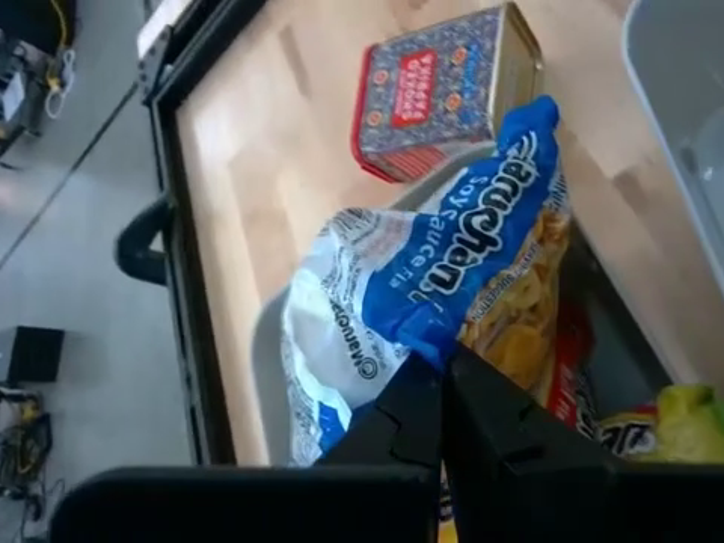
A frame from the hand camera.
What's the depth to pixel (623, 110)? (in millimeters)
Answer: 208 millimeters
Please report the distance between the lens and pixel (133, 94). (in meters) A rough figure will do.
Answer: 2.88 meters
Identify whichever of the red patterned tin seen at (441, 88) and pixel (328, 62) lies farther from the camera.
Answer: pixel (328, 62)
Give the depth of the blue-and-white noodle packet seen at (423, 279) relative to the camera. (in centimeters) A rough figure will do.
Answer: 11 centimeters
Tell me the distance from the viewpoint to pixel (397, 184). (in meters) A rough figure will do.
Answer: 0.28 meters
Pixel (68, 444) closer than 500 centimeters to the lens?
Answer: yes
